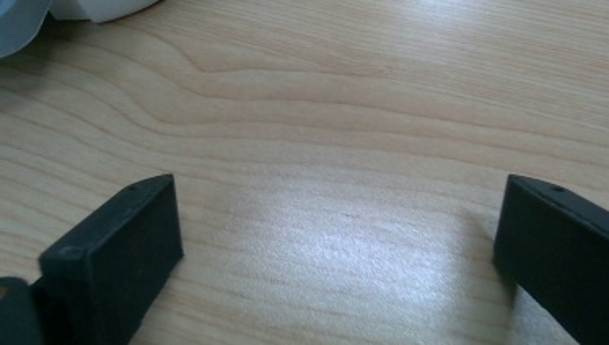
### distance from pixel (591,161) to pixel (547,13)? [mm]
69 millimetres

### distance from pixel (525,314) to pixel (264,324)? [mm]
68 millimetres

### distance from pixel (600,326) to pixel (336,254)? [mm]
57 millimetres

